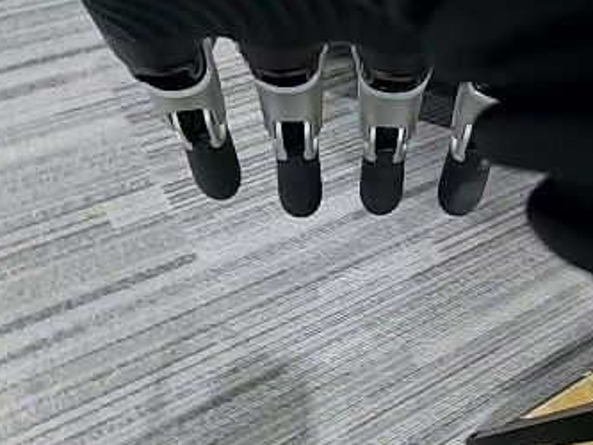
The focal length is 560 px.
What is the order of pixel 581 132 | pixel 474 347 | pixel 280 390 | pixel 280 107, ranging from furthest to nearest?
pixel 474 347
pixel 280 390
pixel 280 107
pixel 581 132

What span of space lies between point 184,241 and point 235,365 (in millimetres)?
157

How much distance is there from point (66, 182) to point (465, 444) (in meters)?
0.535

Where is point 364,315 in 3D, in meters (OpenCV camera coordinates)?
(0.079, 0.109, 0.637)

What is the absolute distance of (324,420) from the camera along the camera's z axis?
0.572 metres

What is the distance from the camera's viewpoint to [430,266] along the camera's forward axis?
0.683 meters

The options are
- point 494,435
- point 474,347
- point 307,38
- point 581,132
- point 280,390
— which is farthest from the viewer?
point 474,347

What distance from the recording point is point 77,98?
2.354 feet

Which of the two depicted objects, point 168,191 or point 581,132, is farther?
point 168,191

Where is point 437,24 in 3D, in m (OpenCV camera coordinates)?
(0.016, -0.022, 0.066)

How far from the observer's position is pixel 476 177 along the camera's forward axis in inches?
6.90

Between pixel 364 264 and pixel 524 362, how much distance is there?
8.93 inches

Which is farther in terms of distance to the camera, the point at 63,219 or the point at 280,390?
the point at 63,219

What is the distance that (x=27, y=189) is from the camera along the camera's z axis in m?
0.649

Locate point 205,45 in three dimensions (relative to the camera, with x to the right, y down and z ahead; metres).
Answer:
(-0.019, -0.037, 0.128)

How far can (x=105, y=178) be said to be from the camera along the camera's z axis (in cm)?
67.1

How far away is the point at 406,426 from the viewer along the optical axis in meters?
0.581

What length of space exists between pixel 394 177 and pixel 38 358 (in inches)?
19.41

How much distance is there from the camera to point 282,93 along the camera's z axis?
0.153 meters

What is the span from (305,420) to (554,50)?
562 millimetres

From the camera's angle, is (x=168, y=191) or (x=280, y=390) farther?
(x=168, y=191)

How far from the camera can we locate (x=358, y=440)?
0.567m

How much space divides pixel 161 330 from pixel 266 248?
15.3 cm
